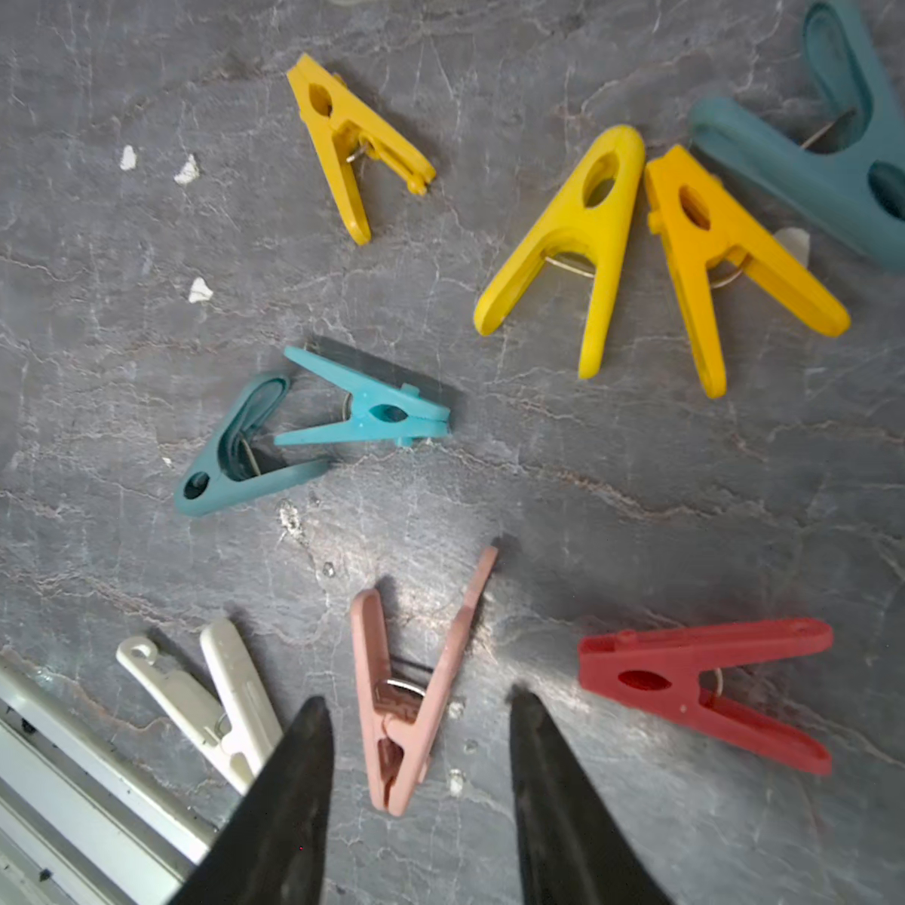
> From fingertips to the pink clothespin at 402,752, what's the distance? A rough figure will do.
My estimate: 7 cm.
